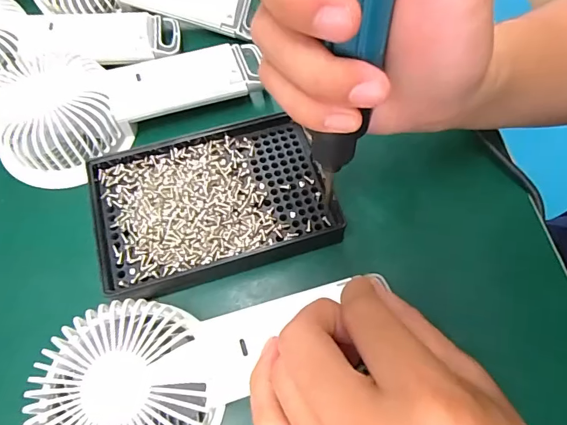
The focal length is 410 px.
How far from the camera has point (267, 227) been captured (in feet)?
0.785

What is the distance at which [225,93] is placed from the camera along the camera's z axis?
0.276 m

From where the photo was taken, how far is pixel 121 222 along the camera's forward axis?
239 mm

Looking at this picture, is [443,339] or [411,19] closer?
[411,19]

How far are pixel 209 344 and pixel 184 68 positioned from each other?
181mm

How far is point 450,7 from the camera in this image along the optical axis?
0.131 metres

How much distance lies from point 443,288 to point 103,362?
0.185m

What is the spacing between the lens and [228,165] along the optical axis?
25.6 centimetres

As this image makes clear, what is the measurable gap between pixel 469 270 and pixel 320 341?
0.134 metres

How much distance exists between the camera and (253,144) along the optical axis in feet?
0.869

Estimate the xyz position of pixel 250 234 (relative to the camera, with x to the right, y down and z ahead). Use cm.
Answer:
(-1.9, 1.3, 23.4)

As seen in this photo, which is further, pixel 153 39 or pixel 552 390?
pixel 153 39

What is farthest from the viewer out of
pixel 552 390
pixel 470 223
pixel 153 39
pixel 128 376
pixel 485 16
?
pixel 153 39

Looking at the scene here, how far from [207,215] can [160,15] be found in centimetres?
17.7

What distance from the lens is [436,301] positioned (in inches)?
9.27

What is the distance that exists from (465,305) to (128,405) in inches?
7.24

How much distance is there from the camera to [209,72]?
27.4cm

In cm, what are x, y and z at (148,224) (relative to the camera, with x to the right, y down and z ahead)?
(-7.7, 0.7, 23.3)

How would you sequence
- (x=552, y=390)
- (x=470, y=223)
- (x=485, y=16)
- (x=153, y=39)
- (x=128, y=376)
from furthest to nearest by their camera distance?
1. (x=153, y=39)
2. (x=470, y=223)
3. (x=552, y=390)
4. (x=128, y=376)
5. (x=485, y=16)

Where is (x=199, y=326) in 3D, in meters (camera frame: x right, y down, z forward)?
(-0.041, 0.056, 0.201)

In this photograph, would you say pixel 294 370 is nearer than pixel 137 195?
Yes

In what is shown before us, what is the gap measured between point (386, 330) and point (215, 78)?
0.652ft

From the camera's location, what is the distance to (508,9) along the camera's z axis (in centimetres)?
138.5
